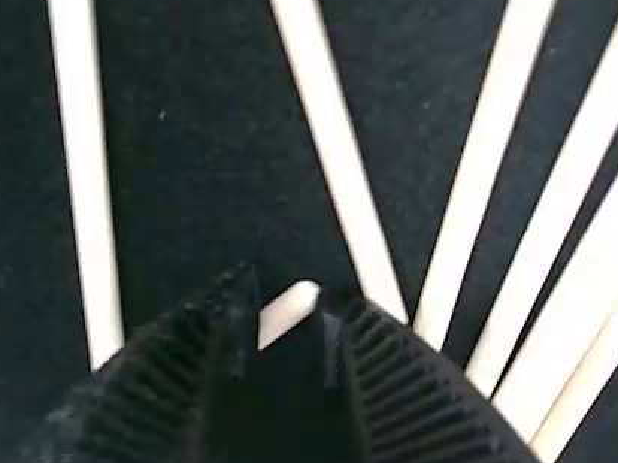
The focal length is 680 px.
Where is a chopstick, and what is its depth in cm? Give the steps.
Pixel: (290, 308)
Edge pixels: (258, 333), (318, 285)
Apparent size = sqrt((318 - 258)^2 + (333 - 285)^2) = 77 px
Real size: about 1.5 cm
Depth = focal length * real size / apparent size = 680 * 1.5 / 77 = 13.2 cm
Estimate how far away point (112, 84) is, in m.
0.108
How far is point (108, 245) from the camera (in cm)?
11.9
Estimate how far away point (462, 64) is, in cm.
10.3
